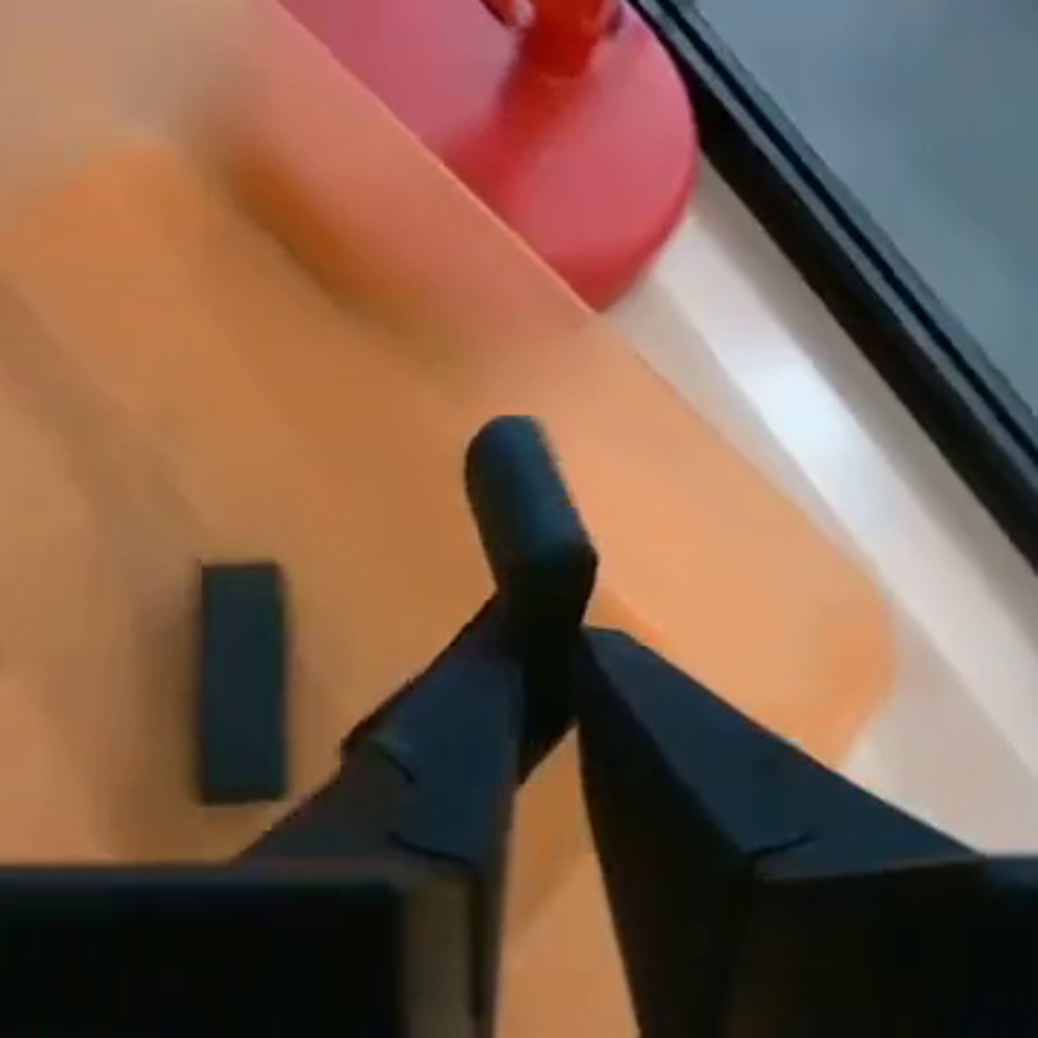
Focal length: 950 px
real length of the small dark block at <243, 592> (cm): 5.3
width (the small dark block at <243, 592>) (cm): 1.8
estimated depth of the small dark block at <243, 592> (cm): 21.3
